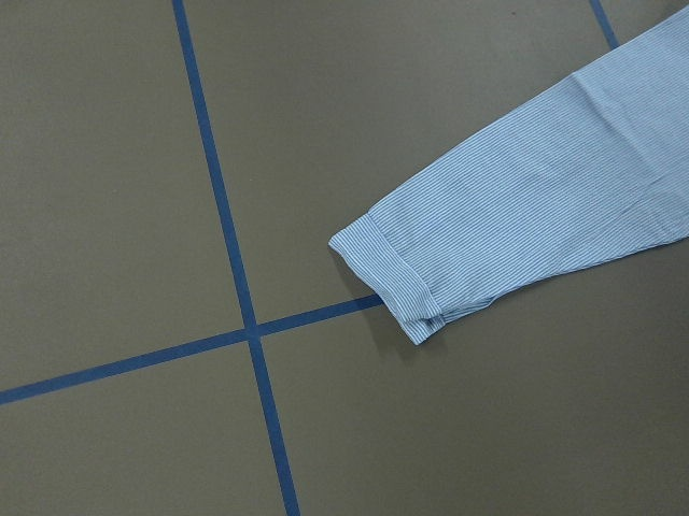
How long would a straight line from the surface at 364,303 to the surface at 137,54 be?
30.8 cm.
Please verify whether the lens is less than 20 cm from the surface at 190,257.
Nope.
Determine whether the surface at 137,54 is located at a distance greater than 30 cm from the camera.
Yep.
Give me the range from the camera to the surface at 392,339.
40.9 cm.
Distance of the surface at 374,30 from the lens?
47.6 cm.
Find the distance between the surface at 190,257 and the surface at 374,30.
27.4 cm.
